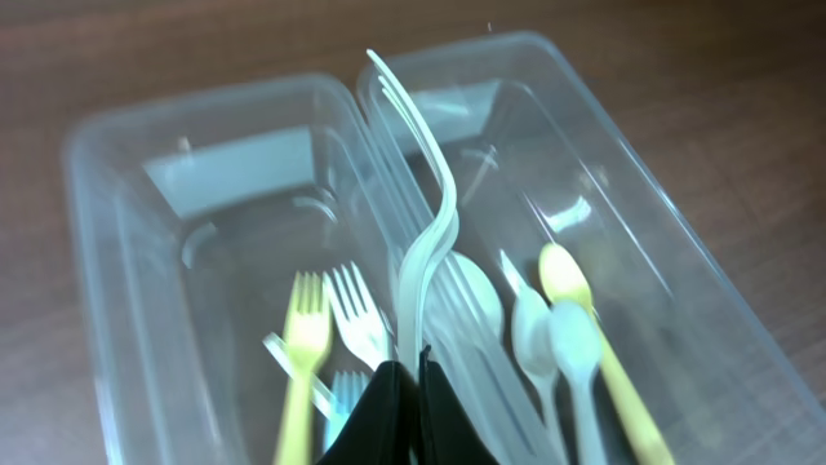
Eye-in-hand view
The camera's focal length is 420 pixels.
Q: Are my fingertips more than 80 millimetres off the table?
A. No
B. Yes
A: B
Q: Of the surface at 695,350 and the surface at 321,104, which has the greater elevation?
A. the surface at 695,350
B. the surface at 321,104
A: B
